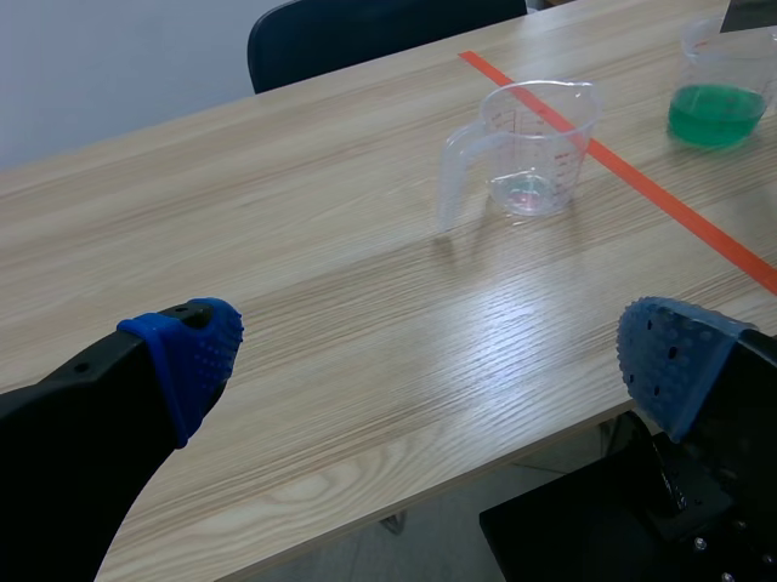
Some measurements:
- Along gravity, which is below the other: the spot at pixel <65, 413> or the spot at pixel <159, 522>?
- the spot at pixel <159, 522>
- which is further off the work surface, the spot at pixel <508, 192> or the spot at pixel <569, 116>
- the spot at pixel <569, 116>
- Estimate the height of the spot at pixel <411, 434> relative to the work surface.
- 0.0 cm
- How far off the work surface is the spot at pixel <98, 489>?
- 21.3 cm
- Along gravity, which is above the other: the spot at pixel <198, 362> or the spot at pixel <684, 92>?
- the spot at pixel <198, 362>
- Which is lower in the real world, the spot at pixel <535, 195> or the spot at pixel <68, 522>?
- the spot at pixel <535, 195>
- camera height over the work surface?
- 27.8 cm
